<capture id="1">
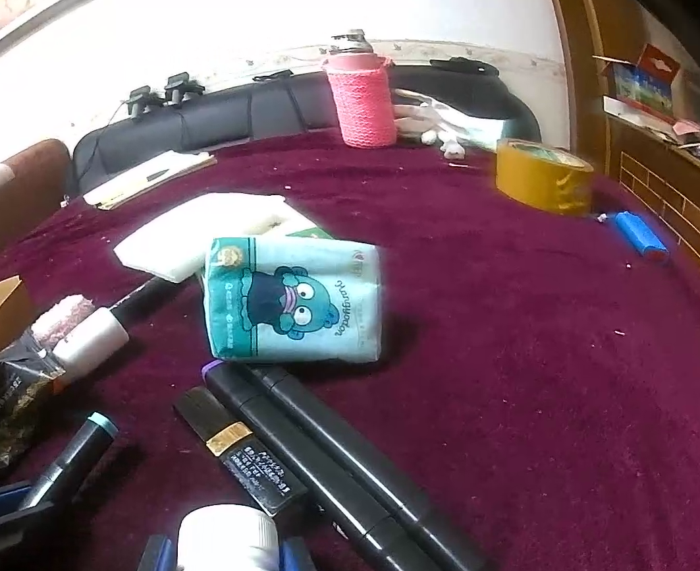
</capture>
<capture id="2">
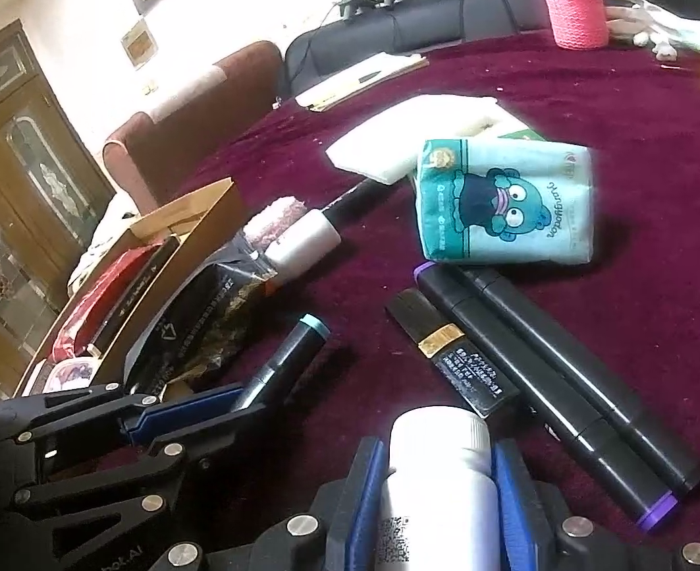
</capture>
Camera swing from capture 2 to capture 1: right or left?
right
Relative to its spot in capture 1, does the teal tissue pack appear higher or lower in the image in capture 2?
higher
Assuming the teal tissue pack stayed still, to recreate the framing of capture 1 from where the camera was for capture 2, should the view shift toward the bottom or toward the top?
toward the top
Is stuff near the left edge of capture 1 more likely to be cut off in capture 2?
no
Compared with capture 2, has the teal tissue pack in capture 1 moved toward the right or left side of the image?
left
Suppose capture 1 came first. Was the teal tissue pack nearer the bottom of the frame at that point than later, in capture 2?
yes
